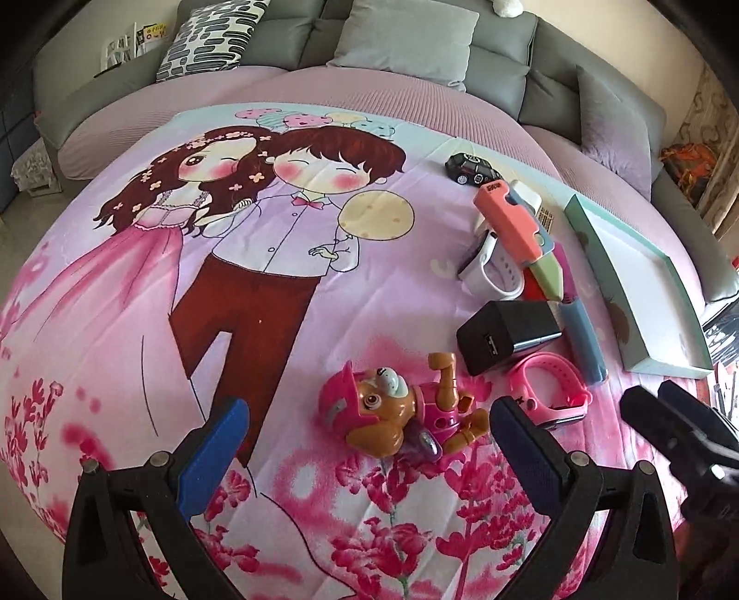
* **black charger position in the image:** (508, 335)
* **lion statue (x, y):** Lion statue not found.
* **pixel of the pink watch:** (550, 388)
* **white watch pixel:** (494, 273)
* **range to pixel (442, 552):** 9.8 cm.
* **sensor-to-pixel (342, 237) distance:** 19.7 cm.
